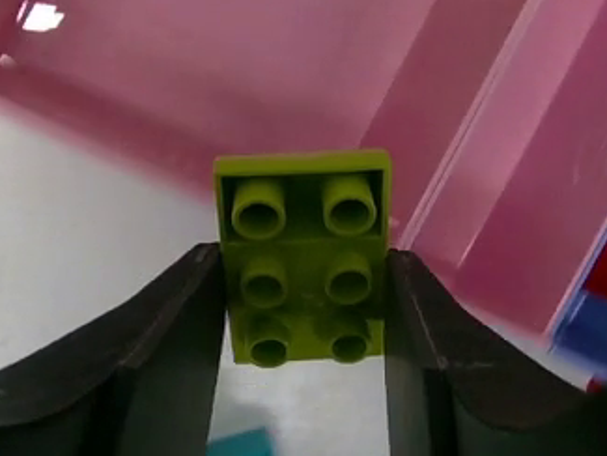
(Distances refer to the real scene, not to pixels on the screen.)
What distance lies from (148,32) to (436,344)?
0.215 metres

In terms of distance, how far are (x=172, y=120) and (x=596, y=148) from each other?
0.170m

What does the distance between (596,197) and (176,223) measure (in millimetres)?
167

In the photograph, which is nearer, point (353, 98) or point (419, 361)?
point (419, 361)

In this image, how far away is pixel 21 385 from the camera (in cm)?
8.0

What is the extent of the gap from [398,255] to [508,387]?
0.060 m

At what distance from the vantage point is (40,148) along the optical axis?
0.910ft

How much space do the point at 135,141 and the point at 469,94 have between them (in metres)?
0.123

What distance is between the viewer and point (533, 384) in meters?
0.080

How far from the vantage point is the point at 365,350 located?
5.97 inches

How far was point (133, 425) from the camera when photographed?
8.5 cm

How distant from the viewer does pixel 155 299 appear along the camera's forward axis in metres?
0.113

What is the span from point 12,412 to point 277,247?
0.078 meters

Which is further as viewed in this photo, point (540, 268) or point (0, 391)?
point (540, 268)

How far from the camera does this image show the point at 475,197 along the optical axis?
1.089 feet

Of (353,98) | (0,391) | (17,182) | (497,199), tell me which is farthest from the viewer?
(497,199)

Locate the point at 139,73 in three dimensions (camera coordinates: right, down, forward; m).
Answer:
(-0.062, -0.059, 0.277)

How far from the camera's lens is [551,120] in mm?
322

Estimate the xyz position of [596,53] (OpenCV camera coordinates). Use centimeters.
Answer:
(12.9, -7.7, 31.3)

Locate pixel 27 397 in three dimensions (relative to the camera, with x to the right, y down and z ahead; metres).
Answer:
(-0.028, 0.017, 0.075)

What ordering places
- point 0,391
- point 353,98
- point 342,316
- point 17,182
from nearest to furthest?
point 0,391, point 342,316, point 17,182, point 353,98

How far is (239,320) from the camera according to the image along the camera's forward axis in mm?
151

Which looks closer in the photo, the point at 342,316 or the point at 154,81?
the point at 342,316
